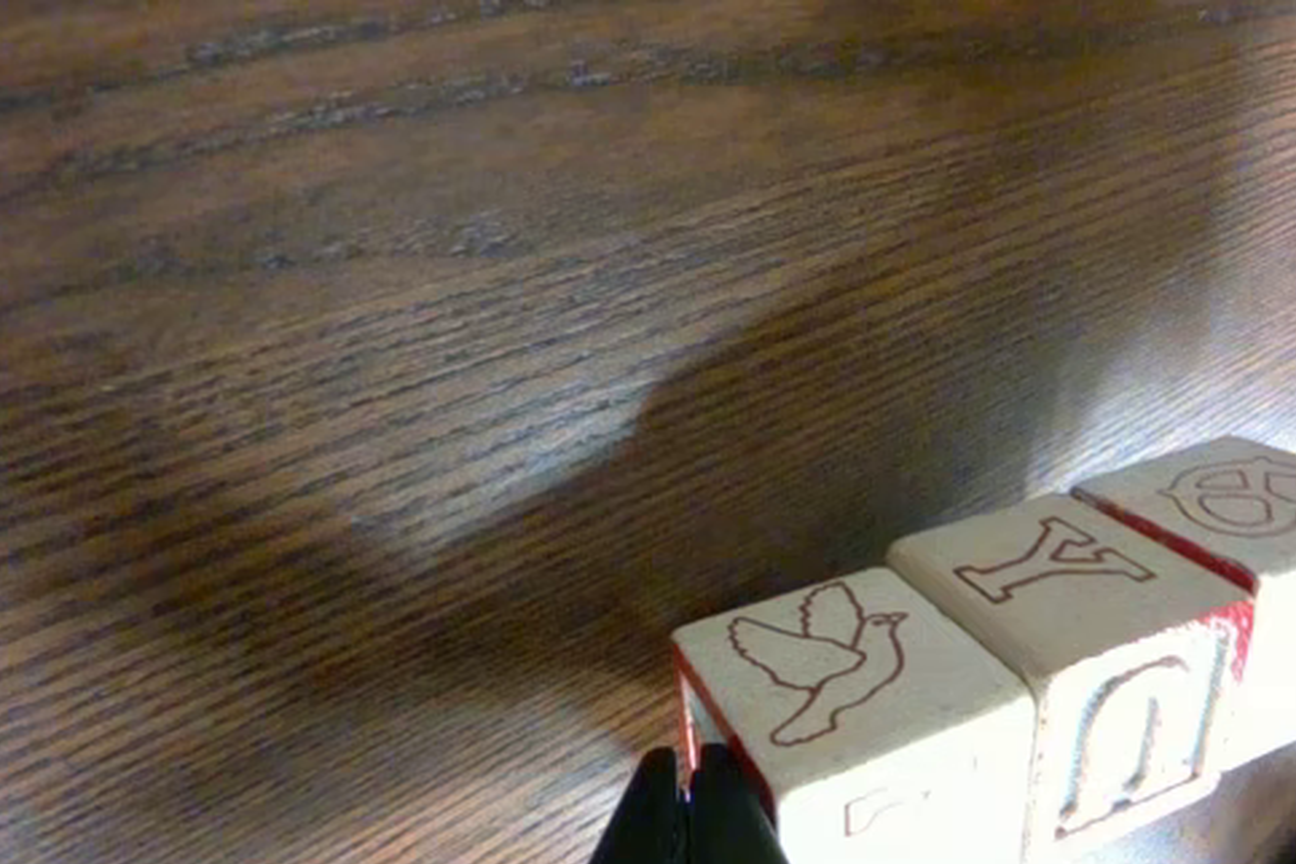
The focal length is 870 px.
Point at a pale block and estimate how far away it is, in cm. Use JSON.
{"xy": [1090, 607], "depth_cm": 9.5}
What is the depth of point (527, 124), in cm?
7.8
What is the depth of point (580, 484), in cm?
9.3
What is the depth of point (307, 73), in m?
0.07
